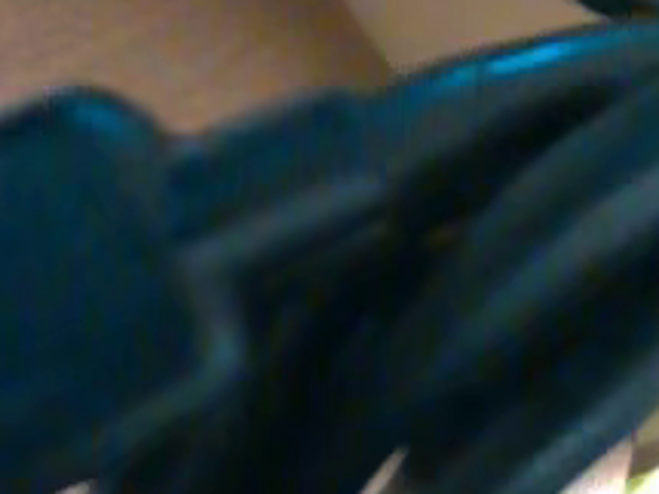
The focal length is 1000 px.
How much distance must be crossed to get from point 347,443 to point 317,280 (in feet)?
0.044

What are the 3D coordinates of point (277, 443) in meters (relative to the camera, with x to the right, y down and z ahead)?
(-0.004, 0.016, 0.080)

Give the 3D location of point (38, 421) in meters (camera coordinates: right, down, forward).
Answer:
(-0.018, 0.011, 0.066)

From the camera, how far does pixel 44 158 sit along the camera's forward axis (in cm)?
7.0

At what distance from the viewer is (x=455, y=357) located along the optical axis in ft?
0.246

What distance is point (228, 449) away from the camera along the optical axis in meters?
0.079

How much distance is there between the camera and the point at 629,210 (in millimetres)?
73

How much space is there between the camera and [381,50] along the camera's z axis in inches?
32.95

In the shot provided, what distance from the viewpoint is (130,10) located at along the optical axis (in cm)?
64.8

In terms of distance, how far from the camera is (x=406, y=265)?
0.077 m

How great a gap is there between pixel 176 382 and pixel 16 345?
1.0 cm

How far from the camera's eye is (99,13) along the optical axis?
627 mm

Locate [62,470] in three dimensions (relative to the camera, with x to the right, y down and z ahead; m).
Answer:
(-0.017, 0.015, 0.067)

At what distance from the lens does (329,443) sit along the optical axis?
7.9 centimetres
